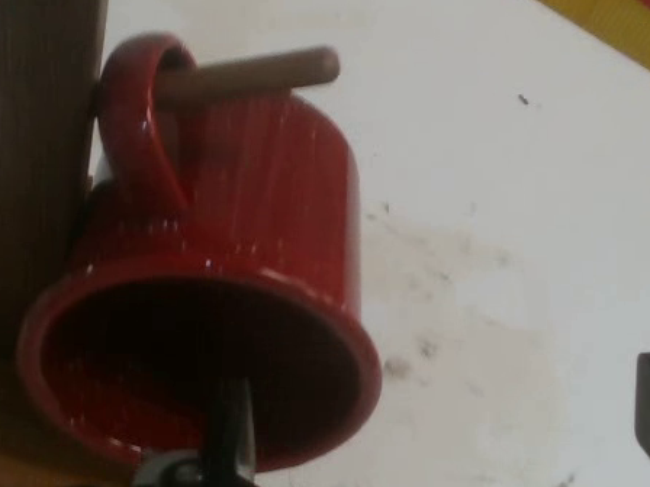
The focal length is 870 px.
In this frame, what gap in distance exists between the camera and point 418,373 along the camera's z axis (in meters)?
0.374

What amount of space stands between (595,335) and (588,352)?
0.039 ft

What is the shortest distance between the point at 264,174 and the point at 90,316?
0.259ft

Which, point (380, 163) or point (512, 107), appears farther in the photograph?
point (512, 107)

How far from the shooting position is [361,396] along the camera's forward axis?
25.1cm

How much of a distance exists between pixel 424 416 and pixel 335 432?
10.4 cm

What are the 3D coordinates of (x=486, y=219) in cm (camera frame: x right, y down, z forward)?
(8.1, -1.2, 44.4)

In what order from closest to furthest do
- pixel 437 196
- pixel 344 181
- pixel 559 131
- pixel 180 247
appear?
pixel 180 247
pixel 344 181
pixel 437 196
pixel 559 131

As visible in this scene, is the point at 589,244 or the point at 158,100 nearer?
the point at 158,100

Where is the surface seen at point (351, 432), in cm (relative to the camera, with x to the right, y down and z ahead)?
(0.8, 5.7, 26.5)

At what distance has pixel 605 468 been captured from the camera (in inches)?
14.71

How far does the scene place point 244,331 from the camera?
30.5cm

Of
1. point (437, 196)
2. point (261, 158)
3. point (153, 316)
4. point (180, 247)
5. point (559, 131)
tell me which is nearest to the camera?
point (180, 247)

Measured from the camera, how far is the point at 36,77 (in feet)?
0.683

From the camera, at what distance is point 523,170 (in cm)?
47.4

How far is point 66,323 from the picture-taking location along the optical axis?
0.844 feet

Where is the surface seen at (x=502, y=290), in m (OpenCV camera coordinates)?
(0.084, 0.022, 0.418)

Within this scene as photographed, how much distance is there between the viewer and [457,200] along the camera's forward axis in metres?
0.445

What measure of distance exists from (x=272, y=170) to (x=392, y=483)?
0.499 ft

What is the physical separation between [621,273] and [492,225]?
0.227 ft

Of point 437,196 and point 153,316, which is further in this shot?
point 437,196

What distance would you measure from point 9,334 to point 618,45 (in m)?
0.703

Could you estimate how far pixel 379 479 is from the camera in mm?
339
